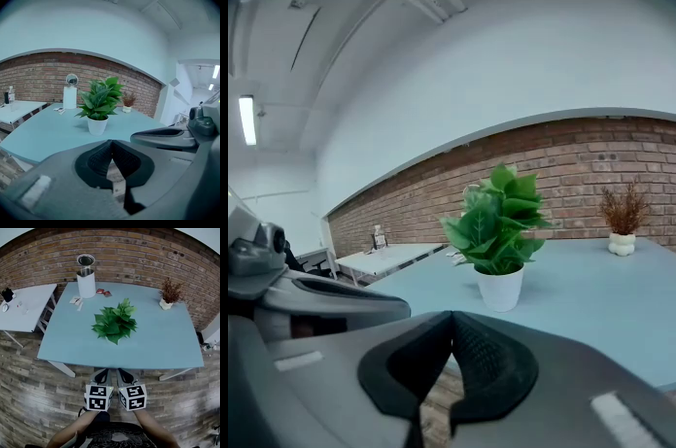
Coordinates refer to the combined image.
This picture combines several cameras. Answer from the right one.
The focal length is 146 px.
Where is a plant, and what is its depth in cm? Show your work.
Location: (498, 236)
Edge pixels: (459, 252), (539, 195)
Size in the image = sqrt((539 - 459)^2 + (252 - 195)^2) = 98 px
Actual size: about 16.8 cm
Distance = focal length * actual size / size in the image = 146 * 16.8 / 98 = 25.0 cm
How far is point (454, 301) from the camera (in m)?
0.344
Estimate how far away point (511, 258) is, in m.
0.257
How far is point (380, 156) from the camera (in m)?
1.107
